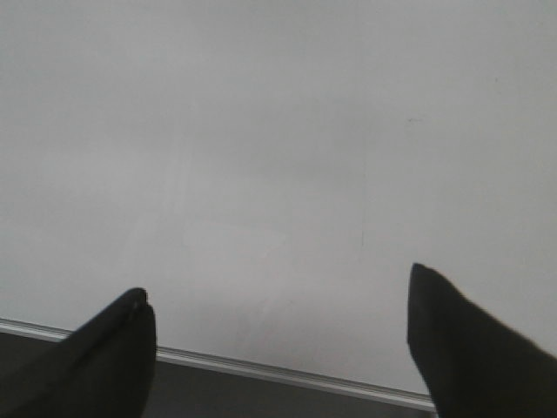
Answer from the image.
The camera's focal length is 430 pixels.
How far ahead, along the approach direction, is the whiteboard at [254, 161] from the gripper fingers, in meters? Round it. 0.21 meters
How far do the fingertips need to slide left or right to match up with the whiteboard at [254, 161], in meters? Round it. left by 0.02 meters
